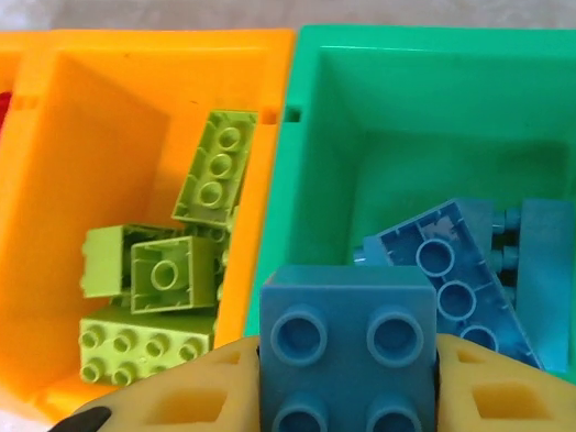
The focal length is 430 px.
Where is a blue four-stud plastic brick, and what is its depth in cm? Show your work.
Location: (349, 351)
Opposite edges: (259, 361), (438, 361)
Size in the image = 438 - 259 = 179 px
Real size: about 3.0 cm
Distance = focal length * real size / size in the image = 430 * 3.0 / 179 = 7.2 cm
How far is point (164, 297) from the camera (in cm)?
19.8
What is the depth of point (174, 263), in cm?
19.4
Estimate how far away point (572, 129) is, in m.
0.18
